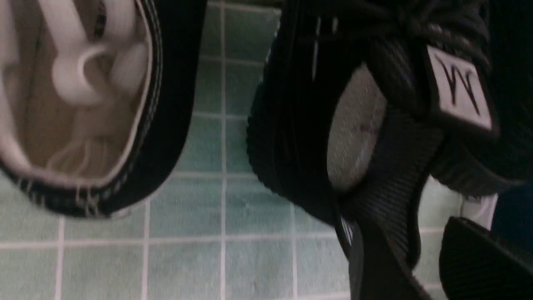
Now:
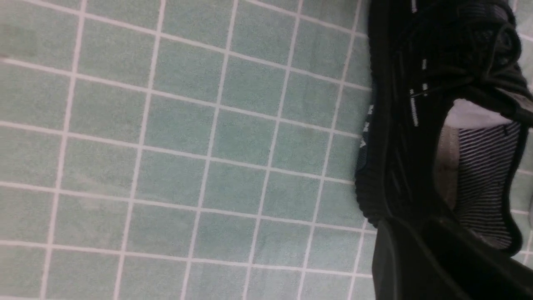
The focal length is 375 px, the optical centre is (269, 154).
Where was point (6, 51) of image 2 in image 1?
out of view
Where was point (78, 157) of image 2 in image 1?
out of view
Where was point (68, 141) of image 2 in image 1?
out of view
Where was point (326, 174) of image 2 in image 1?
out of view
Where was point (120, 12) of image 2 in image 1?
out of view
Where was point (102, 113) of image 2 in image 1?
out of view
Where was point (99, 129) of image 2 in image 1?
out of view
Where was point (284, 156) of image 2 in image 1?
out of view
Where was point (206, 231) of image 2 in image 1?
out of view
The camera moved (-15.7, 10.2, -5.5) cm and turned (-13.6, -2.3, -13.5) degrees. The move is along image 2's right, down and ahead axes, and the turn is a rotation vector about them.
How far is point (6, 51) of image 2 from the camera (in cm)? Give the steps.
Match in image 1: out of view, so can't triangulate
Depth by eye ≈ 24.6 cm
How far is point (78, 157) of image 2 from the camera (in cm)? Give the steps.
Match in image 1: out of view, so can't triangulate
Depth by eye ≈ 26.5 cm
